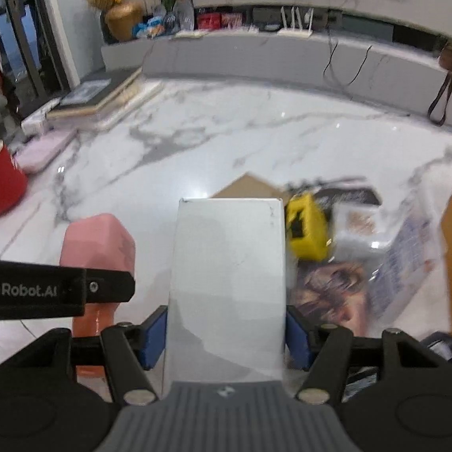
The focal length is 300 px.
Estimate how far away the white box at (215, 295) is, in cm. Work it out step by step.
True size ≈ 5.1 cm
Opposite edges: (169, 294), (286, 297)
Size in the image = √((286 − 169)² + (297 − 294)²) = 117 px
Distance from the camera = focal length × true size ÷ size in the image = 300 × 5.1 ÷ 117 = 13.1 cm
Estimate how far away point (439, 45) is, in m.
1.107
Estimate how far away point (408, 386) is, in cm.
5.3
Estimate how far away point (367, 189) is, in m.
0.288
